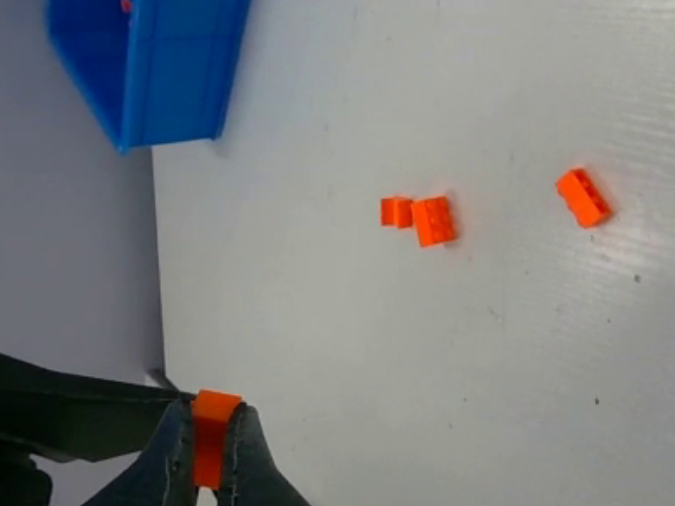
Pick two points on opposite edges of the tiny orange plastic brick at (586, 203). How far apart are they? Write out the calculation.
Real size ≈ 2.5 cm
Edges: (566, 173), (599, 223)
Apparent size = sqrt((599 - 566)^2 + (223 - 173)^2) = 60 px
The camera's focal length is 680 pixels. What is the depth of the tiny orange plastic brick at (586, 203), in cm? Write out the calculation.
Distance from the camera = focal length * real size / apparent size = 680 * 2.5 / 60 = 28.3 cm
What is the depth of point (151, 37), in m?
0.448
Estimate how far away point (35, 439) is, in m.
0.186
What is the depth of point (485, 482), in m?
0.371
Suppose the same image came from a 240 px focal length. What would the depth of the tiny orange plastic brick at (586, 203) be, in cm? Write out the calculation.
Distance from the camera = focal length * real size / apparent size = 240 * 2.5 / 60 = 10.0 cm
